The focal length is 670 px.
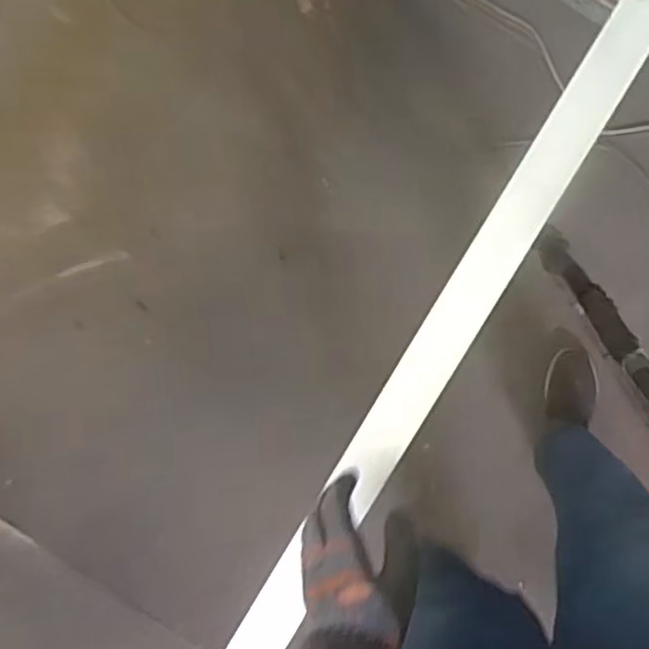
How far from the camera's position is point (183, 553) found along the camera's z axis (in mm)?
1429

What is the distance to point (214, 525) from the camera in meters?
1.419

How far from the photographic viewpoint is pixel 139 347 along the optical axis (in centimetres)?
149.5

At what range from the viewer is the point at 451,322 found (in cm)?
64.3

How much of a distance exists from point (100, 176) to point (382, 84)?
1.959ft

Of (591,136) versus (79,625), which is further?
(79,625)

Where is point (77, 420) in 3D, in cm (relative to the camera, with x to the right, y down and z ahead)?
(-47.6, 19.8, 151.8)

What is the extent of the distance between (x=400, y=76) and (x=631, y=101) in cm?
43.2

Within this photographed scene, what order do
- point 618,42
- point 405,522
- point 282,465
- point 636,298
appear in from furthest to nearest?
point 282,465, point 636,298, point 618,42, point 405,522

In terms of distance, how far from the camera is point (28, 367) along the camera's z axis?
60.86 inches

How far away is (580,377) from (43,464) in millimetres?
1094

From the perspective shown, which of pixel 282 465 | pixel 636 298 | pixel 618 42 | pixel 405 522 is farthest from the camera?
pixel 282 465

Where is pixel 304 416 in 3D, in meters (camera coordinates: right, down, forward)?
(-0.026, 0.183, 1.380)

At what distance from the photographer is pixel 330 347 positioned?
53.19 inches

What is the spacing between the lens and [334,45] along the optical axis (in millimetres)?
1261

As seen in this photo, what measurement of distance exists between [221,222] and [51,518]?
69.3cm

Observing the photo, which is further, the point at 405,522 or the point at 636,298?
the point at 636,298

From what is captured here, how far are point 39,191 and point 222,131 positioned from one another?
377mm

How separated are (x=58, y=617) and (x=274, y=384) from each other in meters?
0.634

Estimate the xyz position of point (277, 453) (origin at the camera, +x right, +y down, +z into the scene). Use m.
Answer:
(-0.079, 0.260, 1.405)

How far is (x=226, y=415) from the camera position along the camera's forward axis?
1.450m

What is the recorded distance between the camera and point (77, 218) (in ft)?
4.930

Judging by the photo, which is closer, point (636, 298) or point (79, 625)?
point (636, 298)
